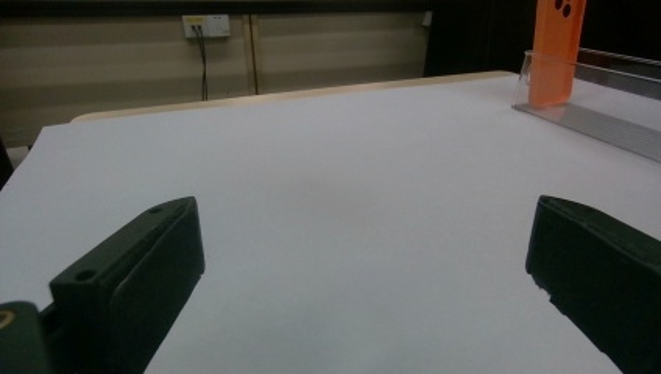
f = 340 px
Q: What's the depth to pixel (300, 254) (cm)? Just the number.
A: 21.9
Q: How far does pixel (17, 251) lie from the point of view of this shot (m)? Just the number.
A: 0.215
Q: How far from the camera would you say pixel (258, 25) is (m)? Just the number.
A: 1.422
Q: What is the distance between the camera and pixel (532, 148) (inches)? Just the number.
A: 14.0
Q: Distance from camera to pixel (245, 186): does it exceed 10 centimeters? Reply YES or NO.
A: YES
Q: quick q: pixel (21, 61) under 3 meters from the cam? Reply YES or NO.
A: YES
